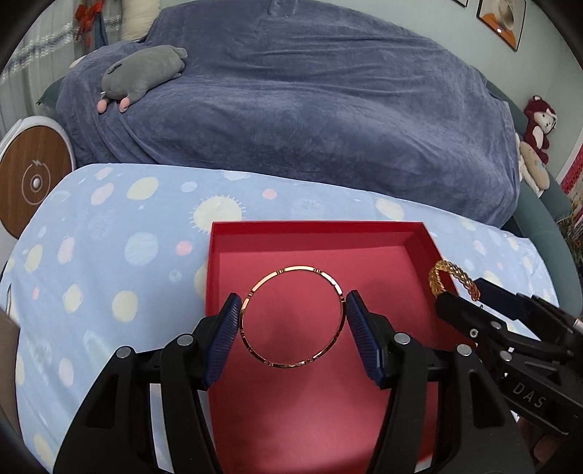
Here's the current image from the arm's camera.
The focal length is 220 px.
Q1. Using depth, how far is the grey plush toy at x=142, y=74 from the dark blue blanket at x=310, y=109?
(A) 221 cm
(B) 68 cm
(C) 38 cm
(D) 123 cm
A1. B

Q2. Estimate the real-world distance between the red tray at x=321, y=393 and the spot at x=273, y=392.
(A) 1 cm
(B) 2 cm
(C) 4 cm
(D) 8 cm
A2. C

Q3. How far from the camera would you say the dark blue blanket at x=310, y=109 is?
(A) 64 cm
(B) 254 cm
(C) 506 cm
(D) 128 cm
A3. A

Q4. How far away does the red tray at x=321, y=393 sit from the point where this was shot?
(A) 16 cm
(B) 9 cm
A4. A

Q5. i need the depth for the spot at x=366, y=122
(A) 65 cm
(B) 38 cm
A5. A

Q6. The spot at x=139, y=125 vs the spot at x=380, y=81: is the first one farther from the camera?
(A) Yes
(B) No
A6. B

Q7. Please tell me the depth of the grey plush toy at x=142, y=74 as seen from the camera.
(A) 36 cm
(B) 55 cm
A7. B

